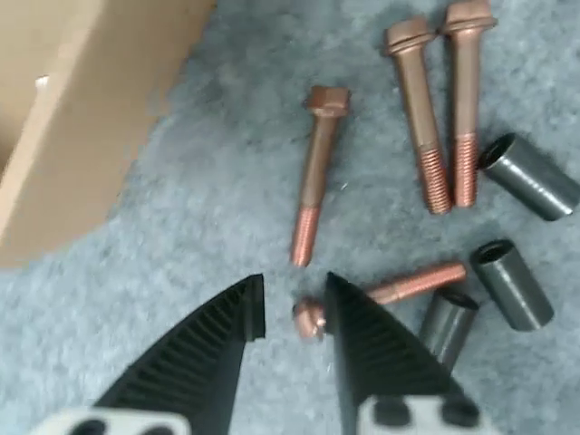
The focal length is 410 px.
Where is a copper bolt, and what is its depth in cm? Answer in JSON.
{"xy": [329, 101], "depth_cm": 15.2}
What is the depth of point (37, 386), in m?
0.217
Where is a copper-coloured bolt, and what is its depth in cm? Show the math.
Location: (408, 36)
Opposite edges: (407, 21), (426, 202)
Apparent span = √((426 − 407)² + (202 − 21)²) = 182 px
Real span ≈ 6.8 cm
Distance from the camera = focal length × real span / apparent span = 410 × 6.8 / 182 = 15.3 cm
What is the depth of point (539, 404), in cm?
18.6
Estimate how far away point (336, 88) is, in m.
0.152
